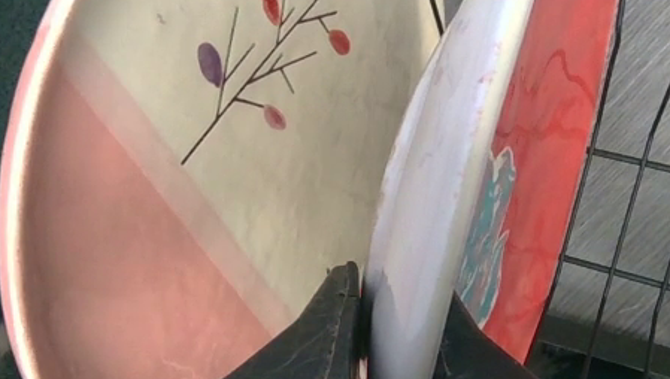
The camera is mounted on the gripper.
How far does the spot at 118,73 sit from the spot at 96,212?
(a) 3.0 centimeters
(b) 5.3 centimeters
a
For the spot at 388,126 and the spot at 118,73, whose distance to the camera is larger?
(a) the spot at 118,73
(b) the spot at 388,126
b
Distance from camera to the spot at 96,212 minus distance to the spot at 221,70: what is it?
-2.4 centimeters.
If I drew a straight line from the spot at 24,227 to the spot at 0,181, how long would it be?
1.0 centimeters.
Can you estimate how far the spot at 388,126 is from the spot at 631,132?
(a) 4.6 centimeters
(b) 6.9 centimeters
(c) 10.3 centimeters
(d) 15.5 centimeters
d
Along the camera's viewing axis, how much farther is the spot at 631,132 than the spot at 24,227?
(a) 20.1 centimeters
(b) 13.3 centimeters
a
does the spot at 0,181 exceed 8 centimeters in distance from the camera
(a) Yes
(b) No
a
